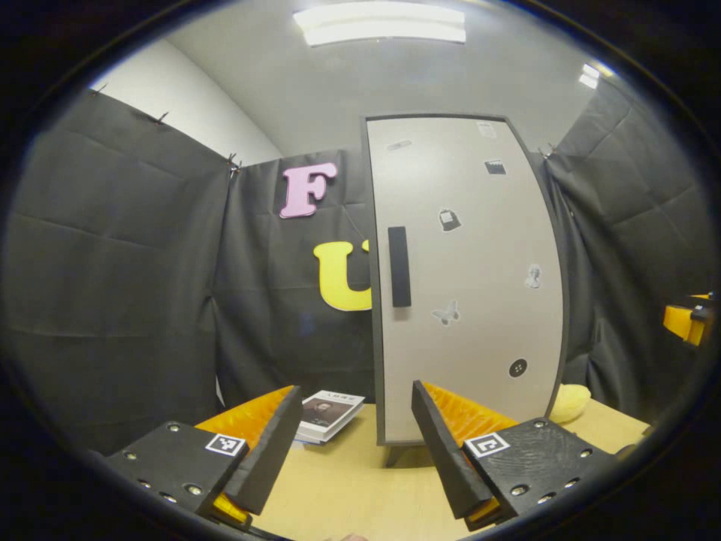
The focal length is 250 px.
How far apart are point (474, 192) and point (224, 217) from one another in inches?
48.10

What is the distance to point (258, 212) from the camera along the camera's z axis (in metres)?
1.17

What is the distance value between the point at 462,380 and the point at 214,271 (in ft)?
3.85

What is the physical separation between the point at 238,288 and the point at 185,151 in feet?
3.05

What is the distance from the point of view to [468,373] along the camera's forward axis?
394 mm

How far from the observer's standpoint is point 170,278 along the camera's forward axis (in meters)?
0.78

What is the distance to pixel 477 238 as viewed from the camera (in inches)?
16.78

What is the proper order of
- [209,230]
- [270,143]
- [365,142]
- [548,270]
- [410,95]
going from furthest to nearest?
[270,143], [410,95], [209,230], [365,142], [548,270]

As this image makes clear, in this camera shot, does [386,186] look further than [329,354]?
No

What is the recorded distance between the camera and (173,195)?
32.33 inches

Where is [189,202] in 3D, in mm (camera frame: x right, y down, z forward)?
(-863, -394, 928)

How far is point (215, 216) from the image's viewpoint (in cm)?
109.6

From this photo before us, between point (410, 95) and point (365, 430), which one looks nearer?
point (365, 430)

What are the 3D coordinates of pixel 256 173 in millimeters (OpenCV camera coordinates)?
(-634, -678, 1242)

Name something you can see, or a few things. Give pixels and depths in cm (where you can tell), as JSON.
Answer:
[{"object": "tall pale grey cabinet door", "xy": [471, 278], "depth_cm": 41.8}, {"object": "dark vertical handle", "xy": [398, 267], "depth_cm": 43.1}, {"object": "wooden table", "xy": [343, 481]}]

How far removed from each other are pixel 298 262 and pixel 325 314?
29.9cm

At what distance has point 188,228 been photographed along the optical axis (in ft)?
3.00

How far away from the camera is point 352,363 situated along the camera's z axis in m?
0.93
